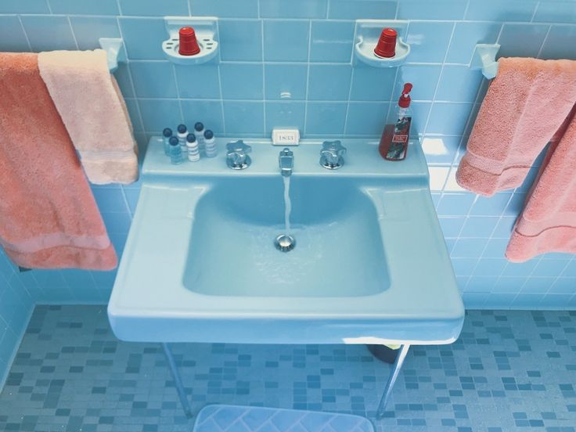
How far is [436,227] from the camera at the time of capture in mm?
1148

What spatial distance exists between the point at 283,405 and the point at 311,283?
0.71 meters

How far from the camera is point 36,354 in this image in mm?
1850

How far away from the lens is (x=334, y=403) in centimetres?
174

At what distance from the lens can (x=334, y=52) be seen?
3.69ft

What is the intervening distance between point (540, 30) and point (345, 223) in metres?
0.65

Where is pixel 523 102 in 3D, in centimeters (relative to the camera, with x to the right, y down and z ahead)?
(55, -26, 110)

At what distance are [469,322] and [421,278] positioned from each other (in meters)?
1.09

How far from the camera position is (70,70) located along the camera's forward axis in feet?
3.42

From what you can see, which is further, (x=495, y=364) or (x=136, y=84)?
(x=495, y=364)

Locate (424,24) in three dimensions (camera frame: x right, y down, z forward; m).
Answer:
(0.31, -0.43, 1.07)

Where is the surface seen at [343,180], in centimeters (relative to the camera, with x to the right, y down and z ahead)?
(15, -9, 126)

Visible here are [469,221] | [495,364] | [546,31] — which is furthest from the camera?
[495,364]

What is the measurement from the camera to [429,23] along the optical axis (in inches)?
42.1

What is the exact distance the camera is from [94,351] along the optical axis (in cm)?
186

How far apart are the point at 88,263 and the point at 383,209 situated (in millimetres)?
965

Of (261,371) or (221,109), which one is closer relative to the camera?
(221,109)

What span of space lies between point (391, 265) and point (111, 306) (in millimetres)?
618

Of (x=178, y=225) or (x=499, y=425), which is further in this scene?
(x=499, y=425)

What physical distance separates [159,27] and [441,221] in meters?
1.05

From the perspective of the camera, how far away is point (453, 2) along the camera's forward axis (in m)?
1.03

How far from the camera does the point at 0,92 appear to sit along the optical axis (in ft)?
3.53

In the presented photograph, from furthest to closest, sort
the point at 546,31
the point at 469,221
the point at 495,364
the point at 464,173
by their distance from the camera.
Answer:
1. the point at 495,364
2. the point at 469,221
3. the point at 464,173
4. the point at 546,31
